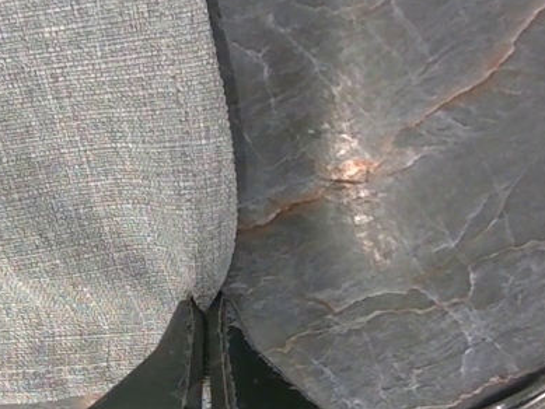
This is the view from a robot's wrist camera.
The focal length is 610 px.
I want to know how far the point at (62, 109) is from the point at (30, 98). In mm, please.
7 millimetres
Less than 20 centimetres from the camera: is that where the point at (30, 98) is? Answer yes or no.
Yes.
